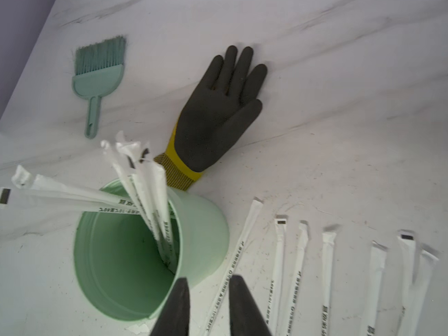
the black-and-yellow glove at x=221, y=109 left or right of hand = right
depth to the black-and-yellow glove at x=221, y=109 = 34.0 cm
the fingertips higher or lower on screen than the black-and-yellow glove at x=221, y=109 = lower
